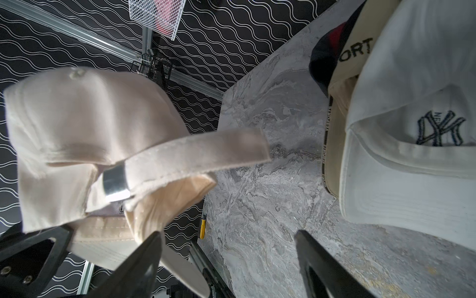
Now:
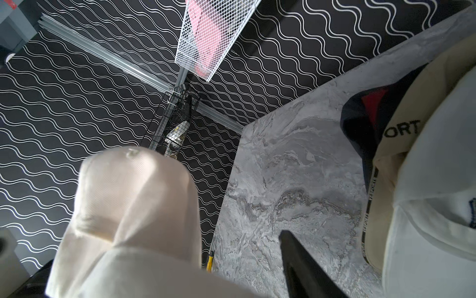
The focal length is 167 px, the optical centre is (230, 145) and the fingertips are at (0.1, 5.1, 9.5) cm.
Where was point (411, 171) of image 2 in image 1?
[361, 91]
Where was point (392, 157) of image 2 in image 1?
[345, 81]
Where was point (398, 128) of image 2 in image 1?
[351, 50]
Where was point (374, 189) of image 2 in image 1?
[330, 119]
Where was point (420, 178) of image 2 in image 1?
[368, 96]
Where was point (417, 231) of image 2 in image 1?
[369, 154]
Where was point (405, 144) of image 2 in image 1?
[357, 66]
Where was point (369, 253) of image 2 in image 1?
[329, 183]
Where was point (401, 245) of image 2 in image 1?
[355, 169]
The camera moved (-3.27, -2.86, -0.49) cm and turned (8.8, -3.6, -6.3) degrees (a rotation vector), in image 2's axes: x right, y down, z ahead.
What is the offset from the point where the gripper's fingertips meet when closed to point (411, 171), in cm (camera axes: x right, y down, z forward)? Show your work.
Same point in image 1: (361, 91)
Lens distortion: small, but non-square pixels can throw off triangulation
Depth by eye ≈ 14.1 cm
Right of the camera ≈ 15.4 cm
Down from the camera ≈ 2.0 cm
From the fingertips = (right, down, depth) - fingertips = (15.4, 2.0, 14.1) - (0.1, 5.1, 9.5) = (15.3, -3.1, 4.6) cm
Between the fingers? no
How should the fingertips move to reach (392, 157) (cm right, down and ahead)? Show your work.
Same point in image 1: (345, 81)
Lens distortion: small, but non-square pixels can throw off triangulation
Depth by eye ≈ 15.5 cm
Right of the camera = (x - centre x) * depth / focal length = (392 - 230) * 15.5 / 167 = 15.0 cm
Down from the camera = (y - centre y) * depth / focal length = (157 - 145) * 15.5 / 167 = 1.1 cm
From the fingertips = (right, down, depth) - fingertips = (15.0, 1.1, 15.5) - (0.1, 5.1, 9.5) = (14.9, -4.0, 6.0) cm
Between the fingers? no
